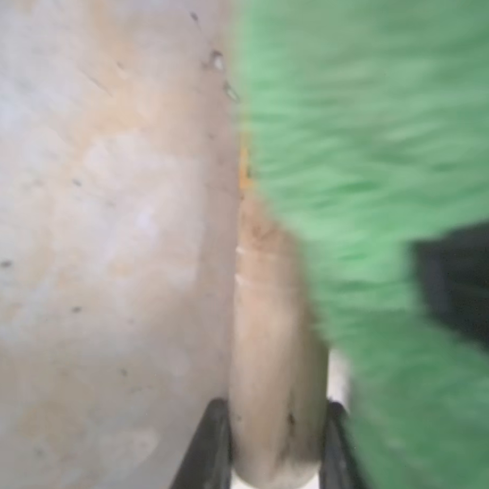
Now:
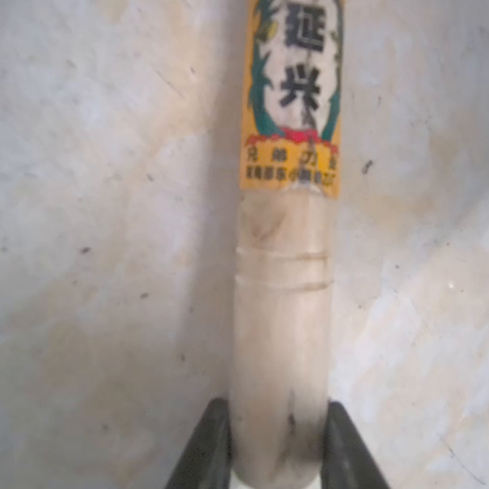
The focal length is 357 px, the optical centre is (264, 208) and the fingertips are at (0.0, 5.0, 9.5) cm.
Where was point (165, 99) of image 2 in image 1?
[90, 97]
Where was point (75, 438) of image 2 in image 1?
[5, 465]
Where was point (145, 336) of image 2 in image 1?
[80, 352]
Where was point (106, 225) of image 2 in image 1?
[27, 236]
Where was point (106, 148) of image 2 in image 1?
[23, 152]
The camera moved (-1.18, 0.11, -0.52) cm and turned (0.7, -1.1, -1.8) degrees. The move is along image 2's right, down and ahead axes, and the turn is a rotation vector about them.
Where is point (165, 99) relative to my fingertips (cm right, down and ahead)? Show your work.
Match in image 1: (90, 97)
Lens distortion: small
Corrected for the turn = (90, 97) rotated by (-0.7, 1.1, 1.8) degrees = (102, 98)
Shift in x = 102 - 165 = -63 px
Pixels from centre = 102 - 264 = -162 px
Depth = (focal length * move right - pixels from centre * move ahead) / shift = (357 * (-1.18) - (-162) * (-0.52)) / (-63) = (-421.26 - 84.24) / (-63) = -505.5 / (-63) = 8.0 cm
Right of the camera: about -2.2 cm
Down from the camera: about -2.3 cm
From the fingertips = (right, down, depth) - fingertips = (-2.2, -2.3, 8.0) - (0.0, 5.0, 9.5) = (-2.2, -7.3, -1.5) cm
Between the fingers? no
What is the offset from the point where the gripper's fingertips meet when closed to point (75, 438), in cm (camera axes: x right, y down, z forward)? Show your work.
Match in image 1: (5, 465)
Lens distortion: small
Corrected for the turn = (5, 465) rotated by (-0.7, 1.1, 1.8) degrees = (5, 460)
Shift in x = 5 - 75 = -70 px
Pixels from centre = 5 - 264 = -259 px
Depth = (focal length * move right - pixels from centre * move ahead) / shift = (357 * (-1.18) - (-259) * (-0.52)) / (-70) = (-421.26 - 134.68) / (-70) = -555.94 / (-70) = 7.9 cm
Right of the camera: about -4.2 cm
Down from the camera: about 4.8 cm
From the fingertips = (right, down, depth) - fingertips = (-4.2, 4.8, 7.9) - (0.0, 5.0, 9.5) = (-4.2, -0.2, -1.6) cm
Between the fingers? maybe
